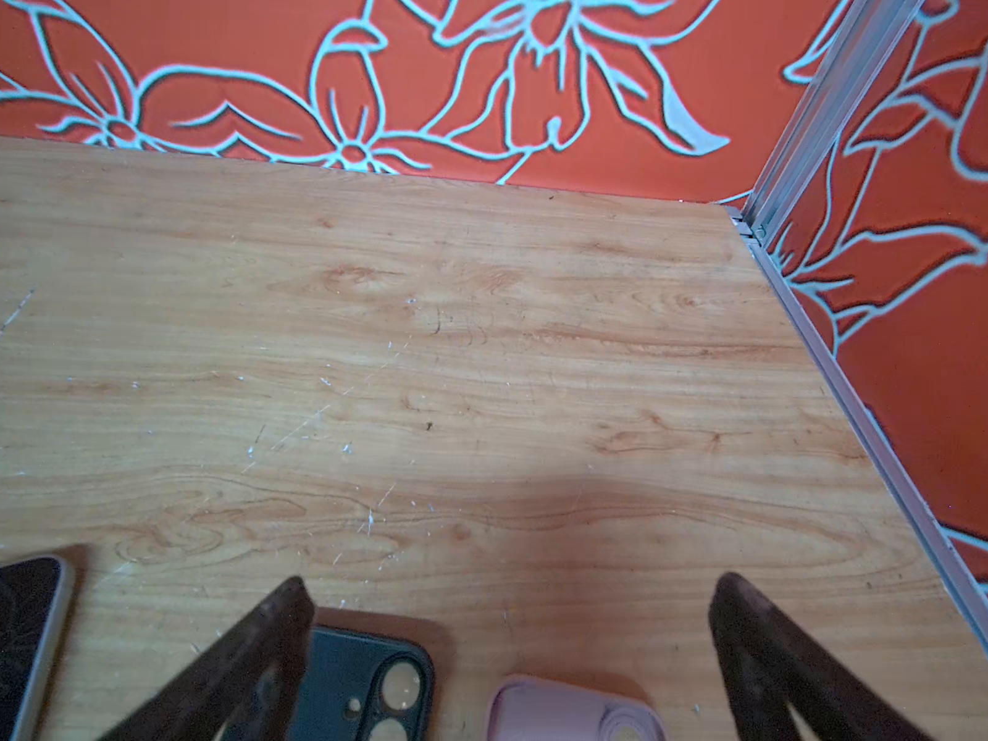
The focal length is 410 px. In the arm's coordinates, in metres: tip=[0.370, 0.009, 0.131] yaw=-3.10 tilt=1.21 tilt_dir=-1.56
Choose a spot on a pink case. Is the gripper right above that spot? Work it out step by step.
Pink case: at (536, 708)
Where the gripper would land: (493, 680)
Offset right in the picture ≈ 0.019 m
Offset up in the picture ≈ -0.009 m
Picture right, in the arm's axes = (cos(yaw), sin(yaw)) = (cos(-3.10), sin(-3.10)) = (-0.999, -0.042)
Picture up, in the arm's axes = (-sin(yaw), cos(yaw)) = (0.042, -0.999)
Move = offset right · picture right + offset up · picture up = 0.019 · (-0.999, -0.042) + (-0.009) · (0.042, -0.999) = (-0.019, 0.008) m
New position = tip + move = (0.370, 0.009) + (-0.019, 0.008) = (0.351, 0.017) m
Distance to move = √((-0.019)² + 0.008²) = 0.021 m
Lined up (within 0.02 m)? 0.021 ≥ 0.02, so no
